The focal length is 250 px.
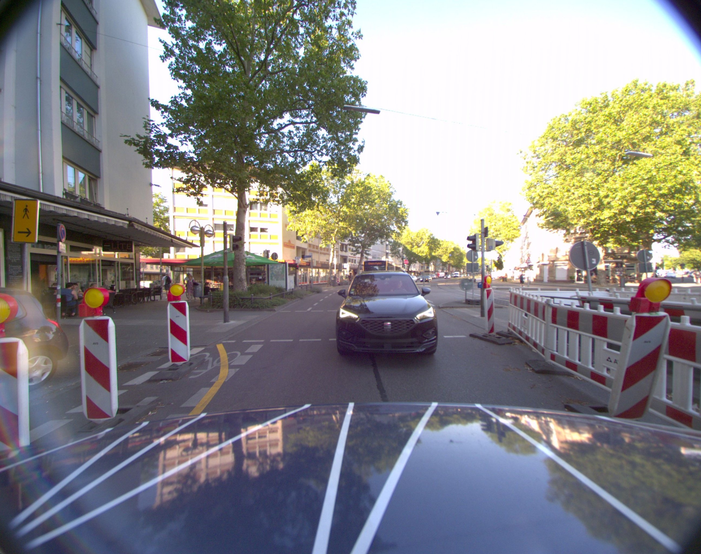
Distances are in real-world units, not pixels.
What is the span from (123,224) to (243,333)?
6344 mm

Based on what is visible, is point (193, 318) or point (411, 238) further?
point (411, 238)

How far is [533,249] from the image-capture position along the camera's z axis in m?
52.8

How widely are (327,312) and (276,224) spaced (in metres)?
24.9

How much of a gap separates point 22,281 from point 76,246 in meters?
3.05

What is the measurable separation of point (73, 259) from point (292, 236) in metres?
26.0

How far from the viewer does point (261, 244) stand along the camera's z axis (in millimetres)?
32059

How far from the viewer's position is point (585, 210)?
78.1 feet

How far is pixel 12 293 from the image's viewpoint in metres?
8.03

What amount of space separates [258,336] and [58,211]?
6.60 metres

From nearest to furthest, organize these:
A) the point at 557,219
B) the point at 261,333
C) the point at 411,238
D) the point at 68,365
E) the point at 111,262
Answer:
the point at 68,365
the point at 261,333
the point at 111,262
the point at 557,219
the point at 411,238

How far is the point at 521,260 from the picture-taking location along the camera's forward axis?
75664mm

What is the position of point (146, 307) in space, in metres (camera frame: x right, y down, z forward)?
(-10.88, 1.46, 13.04)

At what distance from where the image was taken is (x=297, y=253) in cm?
3993

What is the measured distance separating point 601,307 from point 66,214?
1425 centimetres

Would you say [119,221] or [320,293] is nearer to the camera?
[119,221]

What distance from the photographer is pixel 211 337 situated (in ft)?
22.4

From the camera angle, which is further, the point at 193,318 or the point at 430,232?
the point at 430,232

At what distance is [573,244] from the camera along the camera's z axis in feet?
130

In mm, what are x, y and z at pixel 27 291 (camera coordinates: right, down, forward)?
(-11276, 410, 8564)

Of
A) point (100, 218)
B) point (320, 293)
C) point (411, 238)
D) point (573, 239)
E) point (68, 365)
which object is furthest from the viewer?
point (411, 238)

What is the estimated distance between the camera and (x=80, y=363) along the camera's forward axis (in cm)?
235

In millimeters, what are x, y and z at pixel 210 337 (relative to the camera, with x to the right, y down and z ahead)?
(-3970, 1613, 6893)
